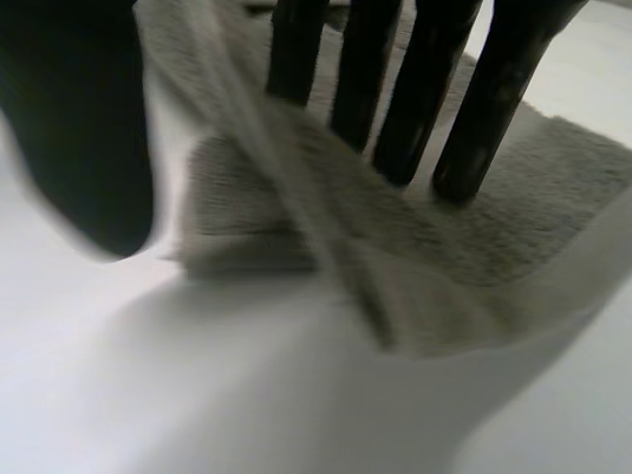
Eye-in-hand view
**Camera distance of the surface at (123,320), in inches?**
About 6.2 inches.

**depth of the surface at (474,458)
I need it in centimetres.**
About 13.7 centimetres.

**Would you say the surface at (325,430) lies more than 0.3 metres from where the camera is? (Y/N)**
N.

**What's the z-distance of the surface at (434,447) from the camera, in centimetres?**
About 13.8 centimetres.

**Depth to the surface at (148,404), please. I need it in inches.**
About 5.5 inches.

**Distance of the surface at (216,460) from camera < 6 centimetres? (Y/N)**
N.

